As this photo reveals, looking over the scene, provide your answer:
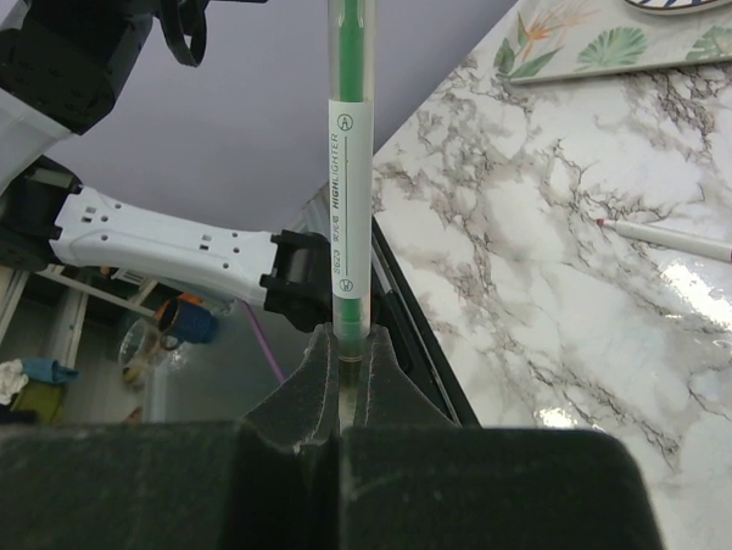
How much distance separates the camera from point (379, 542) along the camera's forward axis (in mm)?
29

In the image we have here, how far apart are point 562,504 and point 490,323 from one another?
1.420 ft

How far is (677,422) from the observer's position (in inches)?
12.24

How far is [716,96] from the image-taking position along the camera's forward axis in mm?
382

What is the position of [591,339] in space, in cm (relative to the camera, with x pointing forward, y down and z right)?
(37.5, 5.1, 18.0)

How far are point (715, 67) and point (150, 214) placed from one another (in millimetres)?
515

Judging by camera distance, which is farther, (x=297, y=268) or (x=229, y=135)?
(x=229, y=135)

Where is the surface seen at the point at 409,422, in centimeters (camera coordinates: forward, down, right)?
(7.7, 2.4, 0.7)

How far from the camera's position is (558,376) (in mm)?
382

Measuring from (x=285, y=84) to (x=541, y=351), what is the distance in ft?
1.596

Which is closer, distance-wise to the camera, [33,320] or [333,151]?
[333,151]

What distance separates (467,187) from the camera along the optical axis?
54.7 cm

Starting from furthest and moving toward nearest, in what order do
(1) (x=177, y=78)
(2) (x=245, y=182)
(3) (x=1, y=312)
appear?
(3) (x=1, y=312), (2) (x=245, y=182), (1) (x=177, y=78)

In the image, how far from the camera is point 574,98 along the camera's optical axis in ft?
1.603

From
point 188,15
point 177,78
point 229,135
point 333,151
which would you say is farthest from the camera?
point 229,135

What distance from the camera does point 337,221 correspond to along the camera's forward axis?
4.43 inches

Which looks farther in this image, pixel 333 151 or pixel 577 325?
pixel 577 325

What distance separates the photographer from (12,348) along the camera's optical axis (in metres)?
2.282

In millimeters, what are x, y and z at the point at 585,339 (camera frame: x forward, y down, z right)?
(378, 52, 176)

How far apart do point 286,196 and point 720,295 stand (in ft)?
1.969

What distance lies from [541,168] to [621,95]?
0.098 meters

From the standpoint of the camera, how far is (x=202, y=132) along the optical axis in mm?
670

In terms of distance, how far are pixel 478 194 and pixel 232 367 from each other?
0.460 m
